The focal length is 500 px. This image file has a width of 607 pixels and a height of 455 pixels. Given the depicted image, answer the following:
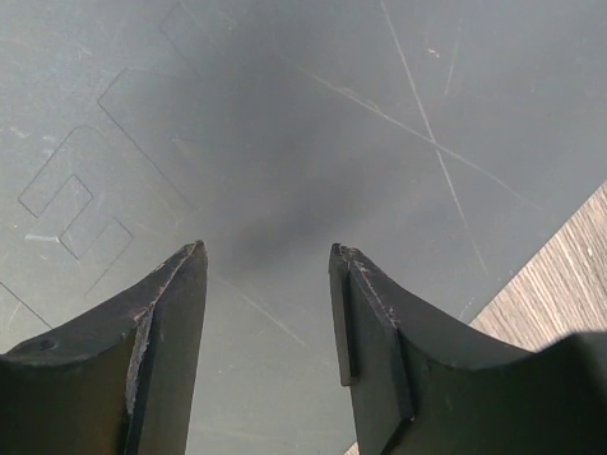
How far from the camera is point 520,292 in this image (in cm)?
26.6

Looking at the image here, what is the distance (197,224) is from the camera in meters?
0.177

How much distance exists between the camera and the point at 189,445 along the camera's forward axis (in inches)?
8.06

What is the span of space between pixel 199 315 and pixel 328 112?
83mm

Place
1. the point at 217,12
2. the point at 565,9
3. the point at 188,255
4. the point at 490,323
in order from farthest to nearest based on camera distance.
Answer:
1. the point at 490,323
2. the point at 565,9
3. the point at 217,12
4. the point at 188,255

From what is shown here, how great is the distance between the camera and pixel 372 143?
180mm

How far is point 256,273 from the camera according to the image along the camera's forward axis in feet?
0.613

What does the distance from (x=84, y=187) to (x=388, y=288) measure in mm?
111

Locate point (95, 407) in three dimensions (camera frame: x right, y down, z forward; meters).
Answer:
(-0.026, 0.022, 0.061)

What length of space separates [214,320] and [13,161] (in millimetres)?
90

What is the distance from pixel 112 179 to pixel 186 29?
5.6 cm

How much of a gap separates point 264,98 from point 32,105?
0.075 metres

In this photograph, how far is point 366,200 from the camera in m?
0.186

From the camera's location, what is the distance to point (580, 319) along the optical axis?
10.98 inches

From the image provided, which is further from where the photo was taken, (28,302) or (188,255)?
(28,302)

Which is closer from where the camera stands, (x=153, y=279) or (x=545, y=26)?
(x=153, y=279)

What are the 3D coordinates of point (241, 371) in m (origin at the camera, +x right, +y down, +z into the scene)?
(-0.024, 0.056, 0.199)

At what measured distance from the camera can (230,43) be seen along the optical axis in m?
0.160

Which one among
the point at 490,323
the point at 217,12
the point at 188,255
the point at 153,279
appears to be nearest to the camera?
the point at 153,279

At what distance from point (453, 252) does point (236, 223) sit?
0.086 m

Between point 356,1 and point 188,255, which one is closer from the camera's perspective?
point 188,255

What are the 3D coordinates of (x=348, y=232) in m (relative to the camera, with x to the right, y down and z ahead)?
(0.017, 0.002, 0.189)

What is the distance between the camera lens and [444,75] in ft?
0.582
